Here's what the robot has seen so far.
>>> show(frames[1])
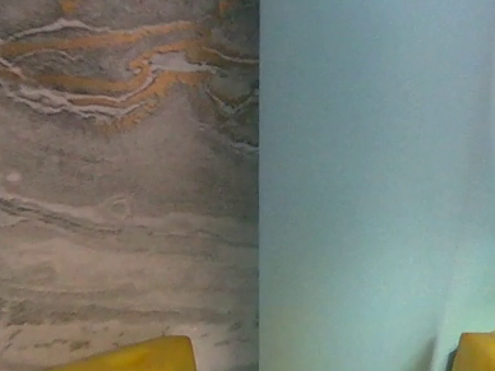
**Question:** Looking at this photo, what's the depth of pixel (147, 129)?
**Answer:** 9.1 centimetres.

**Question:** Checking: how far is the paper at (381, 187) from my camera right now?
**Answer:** 10.0 centimetres.

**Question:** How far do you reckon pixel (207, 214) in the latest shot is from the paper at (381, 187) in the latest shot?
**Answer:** 3.5 centimetres.

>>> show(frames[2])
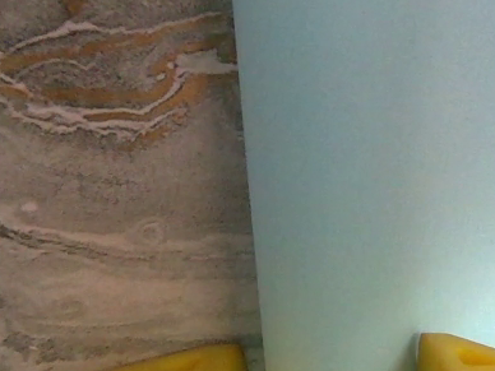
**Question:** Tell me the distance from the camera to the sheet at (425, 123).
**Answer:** 8.8 centimetres.

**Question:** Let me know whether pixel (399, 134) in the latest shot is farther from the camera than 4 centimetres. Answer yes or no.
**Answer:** Yes.

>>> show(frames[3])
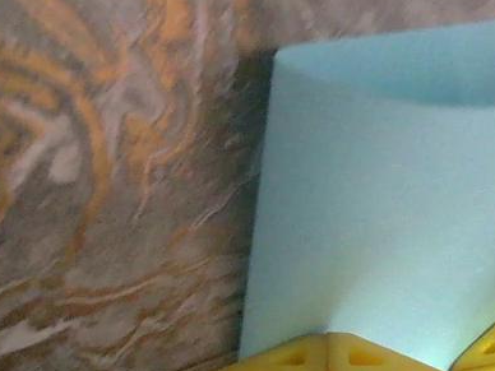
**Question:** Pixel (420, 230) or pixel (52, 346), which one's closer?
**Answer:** Pixel (52, 346).

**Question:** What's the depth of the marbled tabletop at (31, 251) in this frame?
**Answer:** 6.2 centimetres.

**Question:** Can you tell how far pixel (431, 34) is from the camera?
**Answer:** 9.5 centimetres.

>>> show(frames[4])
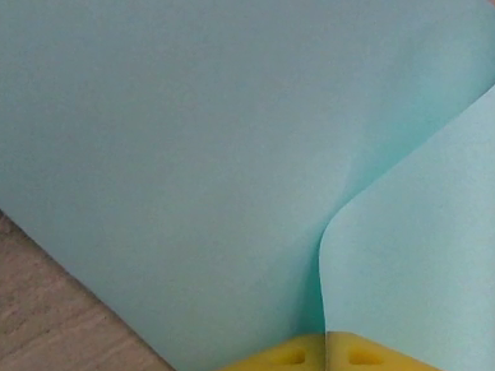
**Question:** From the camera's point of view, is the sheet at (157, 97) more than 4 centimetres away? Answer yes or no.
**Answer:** Yes.

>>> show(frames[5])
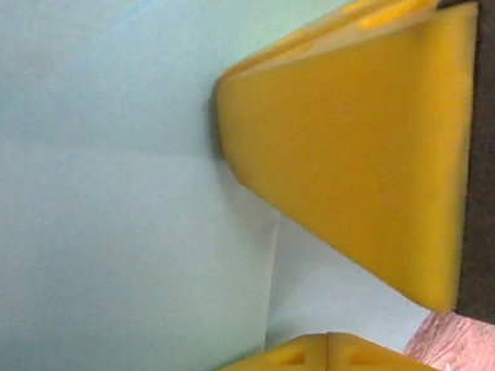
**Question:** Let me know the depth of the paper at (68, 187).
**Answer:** 6.6 centimetres.

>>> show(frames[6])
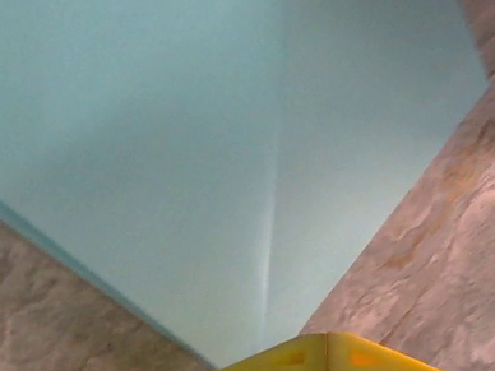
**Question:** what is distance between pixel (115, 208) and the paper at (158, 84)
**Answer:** 2.1 centimetres.

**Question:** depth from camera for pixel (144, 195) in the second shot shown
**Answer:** 7.9 centimetres.

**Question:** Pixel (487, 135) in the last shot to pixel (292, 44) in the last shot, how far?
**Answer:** 7.2 centimetres.

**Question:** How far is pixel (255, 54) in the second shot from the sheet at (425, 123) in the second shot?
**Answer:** 3.4 centimetres.

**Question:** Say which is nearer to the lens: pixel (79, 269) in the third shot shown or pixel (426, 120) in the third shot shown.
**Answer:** Pixel (79, 269) in the third shot shown.

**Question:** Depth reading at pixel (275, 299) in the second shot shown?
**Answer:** 9.0 centimetres.

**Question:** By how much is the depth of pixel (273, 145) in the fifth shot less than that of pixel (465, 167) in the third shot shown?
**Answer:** 4.6 centimetres.

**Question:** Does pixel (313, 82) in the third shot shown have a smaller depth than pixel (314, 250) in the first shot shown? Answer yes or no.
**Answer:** Yes.

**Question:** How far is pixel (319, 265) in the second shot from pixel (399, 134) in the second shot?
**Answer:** 2.8 centimetres.

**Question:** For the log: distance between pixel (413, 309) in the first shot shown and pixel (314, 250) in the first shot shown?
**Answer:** 2.8 centimetres.

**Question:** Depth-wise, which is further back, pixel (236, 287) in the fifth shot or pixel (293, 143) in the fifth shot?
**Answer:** Pixel (236, 287) in the fifth shot.

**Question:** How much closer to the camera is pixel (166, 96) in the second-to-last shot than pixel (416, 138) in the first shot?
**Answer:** 2.9 centimetres.

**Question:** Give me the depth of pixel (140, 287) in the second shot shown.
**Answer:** 8.3 centimetres.

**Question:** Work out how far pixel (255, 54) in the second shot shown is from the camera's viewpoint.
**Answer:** 7.7 centimetres.

